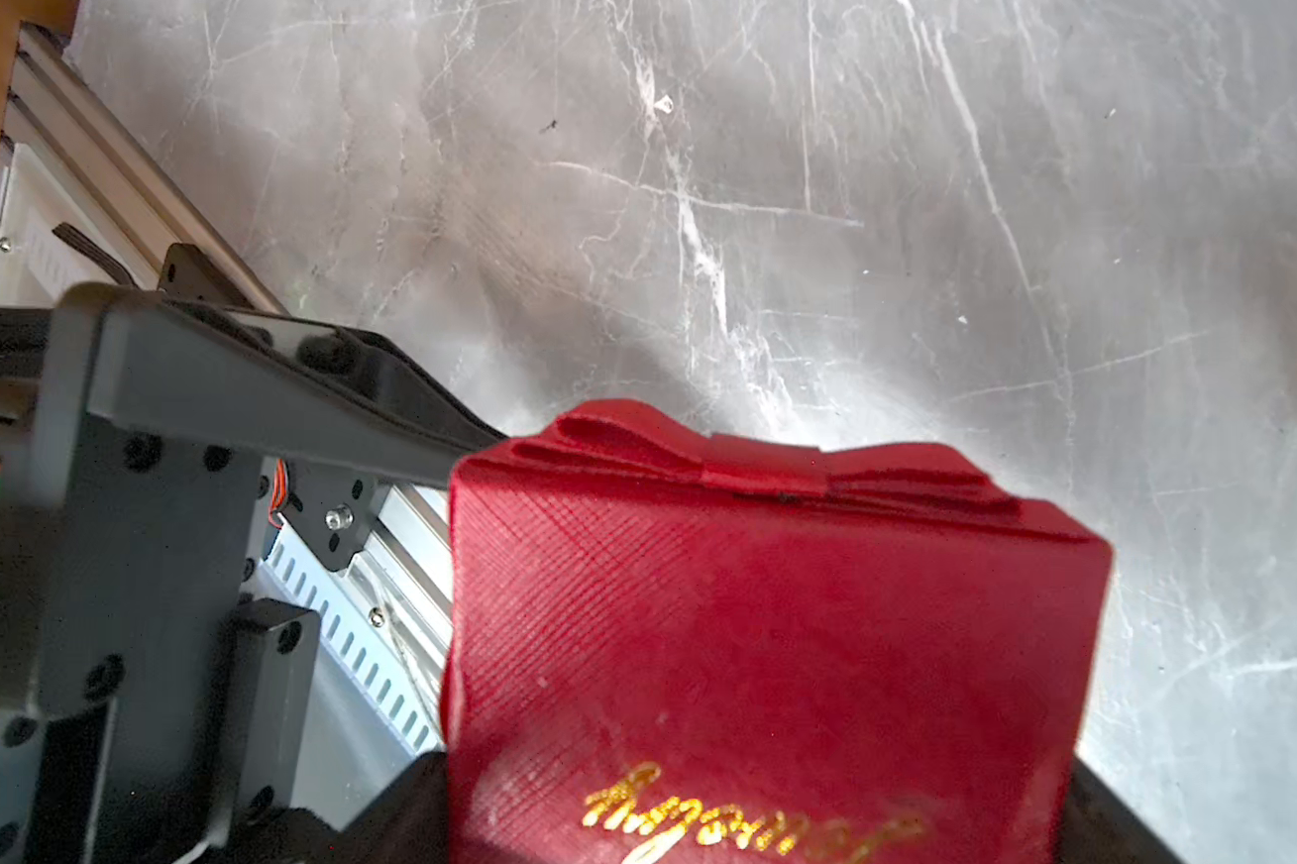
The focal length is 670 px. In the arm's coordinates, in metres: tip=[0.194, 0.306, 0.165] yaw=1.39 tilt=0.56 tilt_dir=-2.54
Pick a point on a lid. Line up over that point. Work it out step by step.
Lid: at (770, 628)
Where the gripper would land: (748, 785)
Error right in the image ~ 0.007 m
Error up in the image ~ 0.025 m
Image right, in the arm's axes = (cos(yaw), sin(yaw)) = (cos(1.39), sin(1.39)) = (0.180, 0.984)
Image up, in the arm's axes = (-sin(yaw), cos(yaw)) = (-0.984, 0.180)
Move = error right * image right + error up * image up = 0.007 * (0.180, 0.984) + 0.025 * (-0.984, 0.180) = (-0.023, 0.011) m
New position = tip + move = (0.194, 0.306) + (-0.023, 0.011) = (0.171, 0.317) m
Length of the move = sqrt((-0.023)**2 + 0.011**2) = 0.025 m
Lined up already (within 0.02 m)? 0.025 >= 0.02, so no
